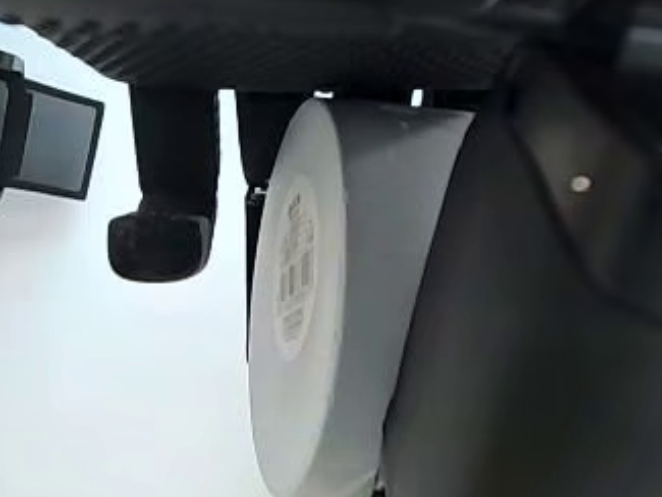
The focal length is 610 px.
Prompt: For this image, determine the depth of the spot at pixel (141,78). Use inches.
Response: Close to 3.2 inches.

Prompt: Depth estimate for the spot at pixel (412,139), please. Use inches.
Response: I'd say 3.0 inches.

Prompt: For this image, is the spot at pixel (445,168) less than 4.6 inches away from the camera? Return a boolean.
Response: True

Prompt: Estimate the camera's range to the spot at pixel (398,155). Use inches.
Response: Close to 2.9 inches.

